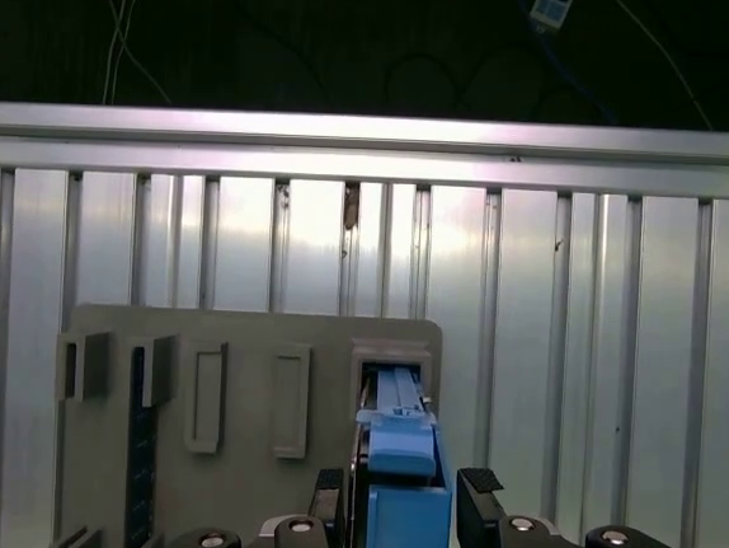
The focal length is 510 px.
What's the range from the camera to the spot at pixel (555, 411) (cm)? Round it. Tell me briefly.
28 cm from the camera.
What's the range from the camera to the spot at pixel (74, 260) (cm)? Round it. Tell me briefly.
29 cm from the camera.
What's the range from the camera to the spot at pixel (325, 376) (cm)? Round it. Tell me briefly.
27 cm from the camera.
